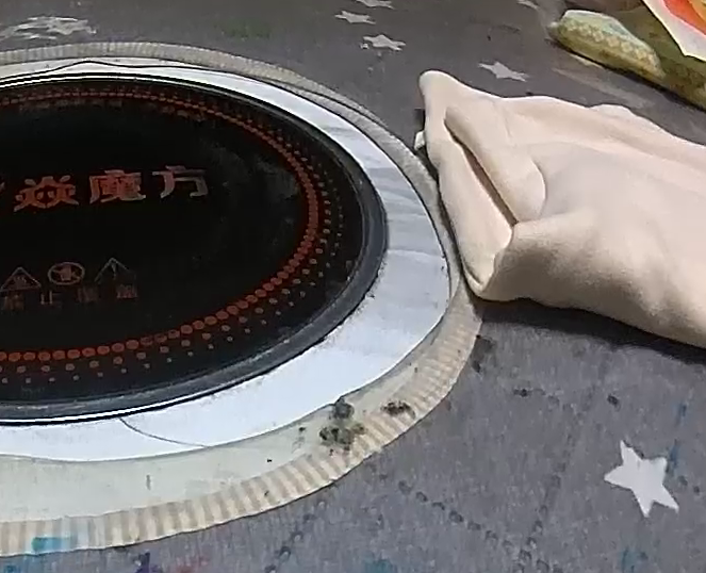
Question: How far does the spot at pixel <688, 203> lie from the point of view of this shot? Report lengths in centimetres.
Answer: 30.2 cm

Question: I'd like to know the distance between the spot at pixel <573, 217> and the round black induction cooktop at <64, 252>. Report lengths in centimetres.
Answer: 16.0 cm

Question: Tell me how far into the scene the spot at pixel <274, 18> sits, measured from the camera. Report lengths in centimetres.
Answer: 44.8 cm

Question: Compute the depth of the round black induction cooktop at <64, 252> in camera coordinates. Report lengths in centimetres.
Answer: 23.5 cm

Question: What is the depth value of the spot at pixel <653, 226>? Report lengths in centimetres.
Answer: 26.9 cm

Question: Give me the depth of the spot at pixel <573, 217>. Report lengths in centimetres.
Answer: 25.0 cm

